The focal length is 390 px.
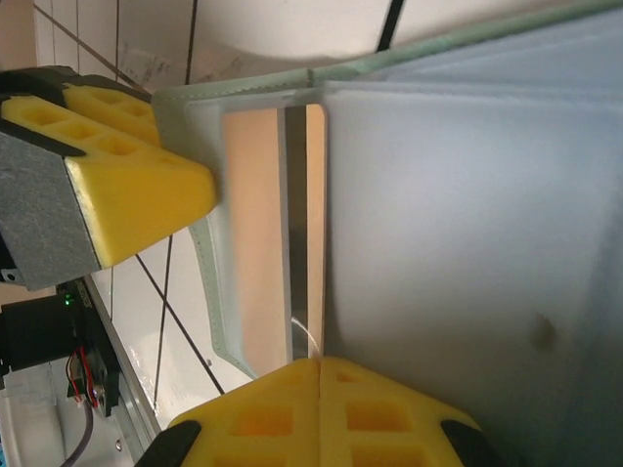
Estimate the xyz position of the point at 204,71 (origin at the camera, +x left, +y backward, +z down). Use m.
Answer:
(0.042, -0.151, -0.063)

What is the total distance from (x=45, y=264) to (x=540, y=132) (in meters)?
0.13

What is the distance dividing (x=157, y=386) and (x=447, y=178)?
0.24 m

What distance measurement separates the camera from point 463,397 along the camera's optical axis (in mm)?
81

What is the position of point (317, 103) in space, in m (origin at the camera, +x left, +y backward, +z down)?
(-0.002, -0.099, -0.033)

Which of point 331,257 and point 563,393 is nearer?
point 563,393

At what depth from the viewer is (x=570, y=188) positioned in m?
0.06

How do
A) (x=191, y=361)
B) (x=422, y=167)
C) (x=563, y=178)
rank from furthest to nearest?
(x=191, y=361) > (x=422, y=167) > (x=563, y=178)

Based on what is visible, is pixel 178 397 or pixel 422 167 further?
pixel 178 397

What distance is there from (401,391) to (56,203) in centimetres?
10.0

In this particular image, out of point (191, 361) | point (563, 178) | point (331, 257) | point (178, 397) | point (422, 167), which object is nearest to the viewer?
point (563, 178)

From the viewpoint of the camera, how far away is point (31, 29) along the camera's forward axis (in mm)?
463

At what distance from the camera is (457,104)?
0.248 feet

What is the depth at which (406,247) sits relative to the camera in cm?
8.9

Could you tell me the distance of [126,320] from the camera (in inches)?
11.18

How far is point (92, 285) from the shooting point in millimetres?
360

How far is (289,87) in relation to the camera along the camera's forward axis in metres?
0.10

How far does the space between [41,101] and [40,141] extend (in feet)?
0.09

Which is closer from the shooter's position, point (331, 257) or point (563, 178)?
point (563, 178)

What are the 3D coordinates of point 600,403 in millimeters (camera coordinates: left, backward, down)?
(-47, -62, 28)

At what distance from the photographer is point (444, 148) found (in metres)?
0.08
